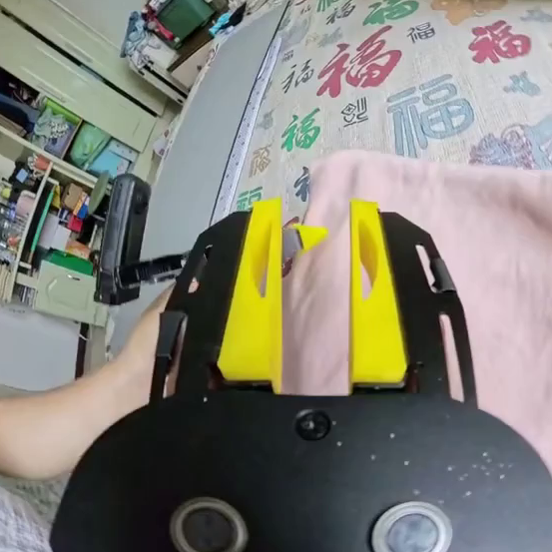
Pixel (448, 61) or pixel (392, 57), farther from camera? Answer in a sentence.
Pixel (392, 57) is further.
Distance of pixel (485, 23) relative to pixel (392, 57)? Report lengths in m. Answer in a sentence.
That's roughly 0.18 metres.
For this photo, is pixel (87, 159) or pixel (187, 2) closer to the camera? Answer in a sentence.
That's pixel (187, 2).
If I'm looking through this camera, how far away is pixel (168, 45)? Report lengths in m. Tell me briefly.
Roughly 1.62 metres from the viewpoint.
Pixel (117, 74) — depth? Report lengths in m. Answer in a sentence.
It's roughly 2.04 metres from the lens.
